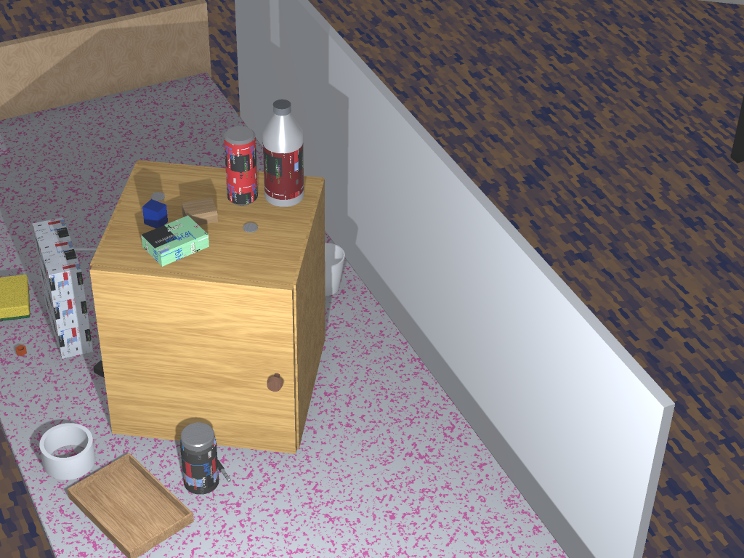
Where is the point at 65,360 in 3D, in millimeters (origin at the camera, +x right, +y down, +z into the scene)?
(-582, 155, 2747)

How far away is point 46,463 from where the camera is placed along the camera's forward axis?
98.69 inches

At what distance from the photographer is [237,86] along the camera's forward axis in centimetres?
478.2

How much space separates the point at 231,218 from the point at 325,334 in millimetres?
434

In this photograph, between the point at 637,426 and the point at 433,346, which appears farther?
the point at 433,346

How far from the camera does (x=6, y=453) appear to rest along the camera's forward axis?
350.3 centimetres

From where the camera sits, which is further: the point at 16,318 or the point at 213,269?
the point at 16,318

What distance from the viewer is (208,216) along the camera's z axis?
96.35 inches

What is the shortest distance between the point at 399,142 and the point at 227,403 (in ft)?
2.10

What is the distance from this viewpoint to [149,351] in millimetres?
2456

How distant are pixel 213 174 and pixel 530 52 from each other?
2.62m

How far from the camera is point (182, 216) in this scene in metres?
2.47

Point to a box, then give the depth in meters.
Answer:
[175,240], 2.375 meters

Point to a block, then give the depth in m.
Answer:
[200,211], 2.445 m

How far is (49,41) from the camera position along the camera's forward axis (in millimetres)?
3305

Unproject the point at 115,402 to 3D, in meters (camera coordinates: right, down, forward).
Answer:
(-0.452, 0.217, 2.546)

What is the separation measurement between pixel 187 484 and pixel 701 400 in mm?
1668

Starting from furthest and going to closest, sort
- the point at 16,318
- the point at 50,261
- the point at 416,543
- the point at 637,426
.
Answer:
the point at 16,318
the point at 50,261
the point at 416,543
the point at 637,426

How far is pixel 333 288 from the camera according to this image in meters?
2.90
